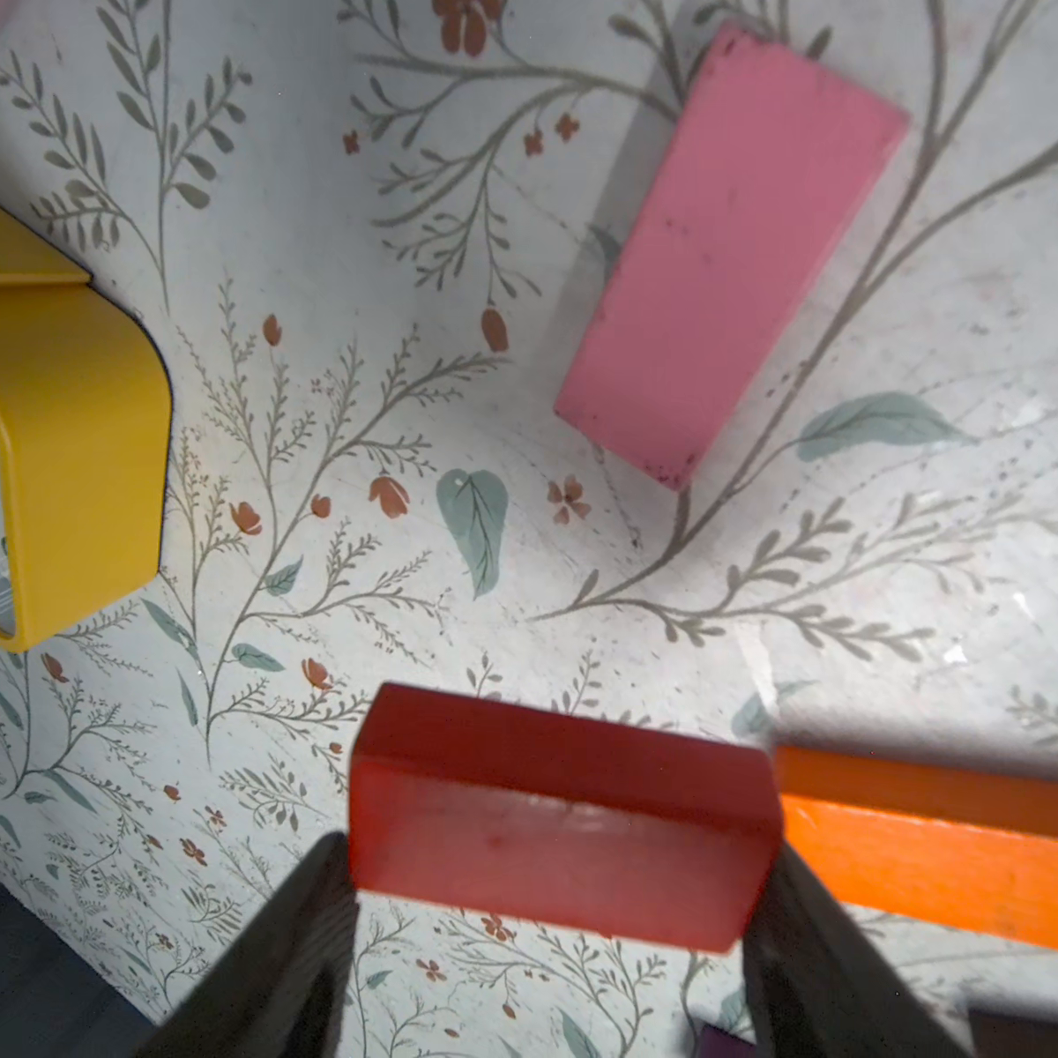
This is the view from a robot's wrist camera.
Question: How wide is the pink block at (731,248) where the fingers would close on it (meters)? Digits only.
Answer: 0.028

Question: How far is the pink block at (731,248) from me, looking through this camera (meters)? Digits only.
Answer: 0.089

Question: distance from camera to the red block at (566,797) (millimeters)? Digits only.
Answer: 81

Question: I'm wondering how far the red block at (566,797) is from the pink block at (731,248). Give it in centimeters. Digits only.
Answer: 7.8

